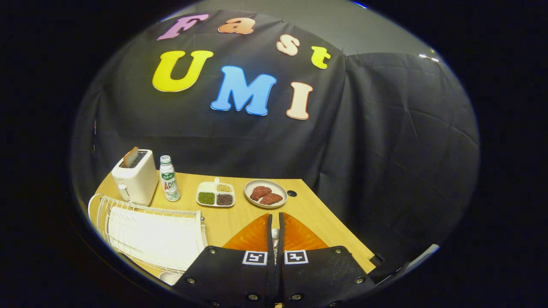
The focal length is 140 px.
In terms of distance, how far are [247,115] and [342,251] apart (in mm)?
819

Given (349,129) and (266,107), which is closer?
(266,107)

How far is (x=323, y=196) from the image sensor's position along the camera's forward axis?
1041 mm

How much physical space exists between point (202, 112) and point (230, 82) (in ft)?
0.803

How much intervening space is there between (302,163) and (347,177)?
0.364 metres

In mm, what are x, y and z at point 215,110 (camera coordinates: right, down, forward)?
(-330, -303, 660)

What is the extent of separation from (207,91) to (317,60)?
0.868m

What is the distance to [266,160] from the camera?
925 mm

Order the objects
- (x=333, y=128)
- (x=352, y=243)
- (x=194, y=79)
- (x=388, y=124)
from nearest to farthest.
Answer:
(x=352, y=243), (x=194, y=79), (x=388, y=124), (x=333, y=128)

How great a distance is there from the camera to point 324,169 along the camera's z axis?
3.513ft

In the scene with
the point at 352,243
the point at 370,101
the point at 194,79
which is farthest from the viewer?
the point at 370,101

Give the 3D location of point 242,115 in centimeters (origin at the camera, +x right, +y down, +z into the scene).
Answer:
(-20.0, -28.9, 75.2)

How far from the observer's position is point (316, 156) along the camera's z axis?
1.067 metres

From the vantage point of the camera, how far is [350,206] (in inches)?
33.82

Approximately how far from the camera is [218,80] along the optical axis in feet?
1.927

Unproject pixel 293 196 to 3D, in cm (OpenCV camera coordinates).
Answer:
(7.9, 20.6, 65.0)

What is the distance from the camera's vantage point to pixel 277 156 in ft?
3.115

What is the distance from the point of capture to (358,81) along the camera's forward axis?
81.8 centimetres

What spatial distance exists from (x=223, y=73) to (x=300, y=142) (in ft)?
2.338

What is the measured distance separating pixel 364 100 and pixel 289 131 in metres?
0.641

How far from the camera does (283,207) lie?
1.832ft

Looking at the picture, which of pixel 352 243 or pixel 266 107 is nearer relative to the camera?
pixel 352 243

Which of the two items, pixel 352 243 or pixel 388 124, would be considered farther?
pixel 388 124
